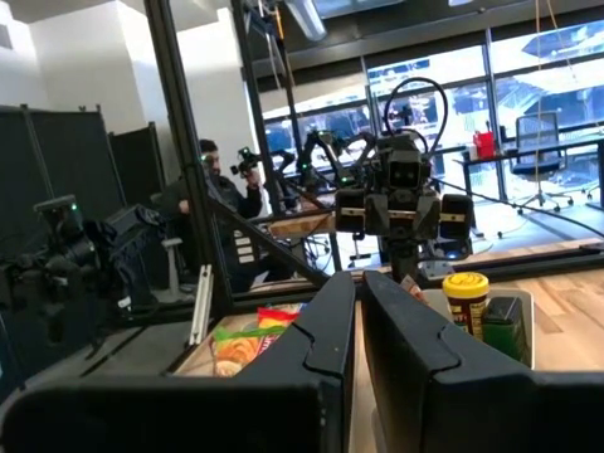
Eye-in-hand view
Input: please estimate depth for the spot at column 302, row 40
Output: 459.9 cm, roughly.
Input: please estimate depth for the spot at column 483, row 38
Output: 424.6 cm, roughly.
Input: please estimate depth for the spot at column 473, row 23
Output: 423.5 cm, roughly.
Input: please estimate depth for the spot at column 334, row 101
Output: 463.2 cm, roughly.
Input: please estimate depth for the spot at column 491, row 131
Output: 430.7 cm, roughly.
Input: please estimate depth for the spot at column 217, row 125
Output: 397.5 cm, roughly.
